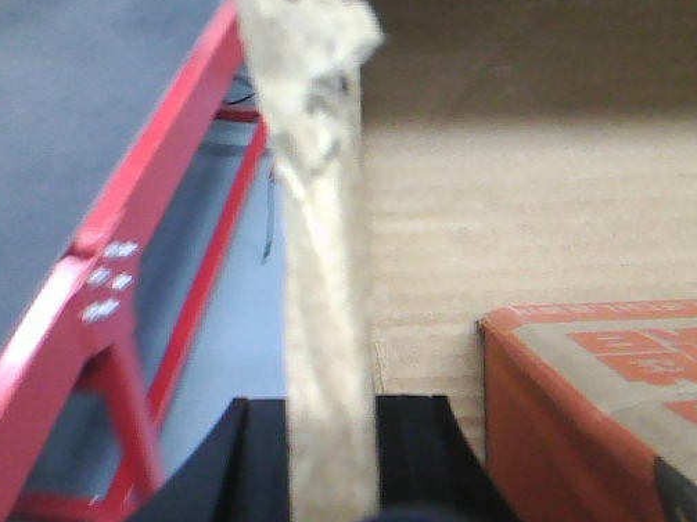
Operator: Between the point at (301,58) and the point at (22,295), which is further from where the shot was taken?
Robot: the point at (22,295)
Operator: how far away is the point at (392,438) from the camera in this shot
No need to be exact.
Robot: 0.09m
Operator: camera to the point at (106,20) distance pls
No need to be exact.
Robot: 1.05m
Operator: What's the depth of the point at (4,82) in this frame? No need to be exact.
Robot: 0.90m
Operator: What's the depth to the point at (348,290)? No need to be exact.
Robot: 0.08m
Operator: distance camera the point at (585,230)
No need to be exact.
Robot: 0.26m
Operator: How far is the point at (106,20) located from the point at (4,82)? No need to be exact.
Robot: 0.22m
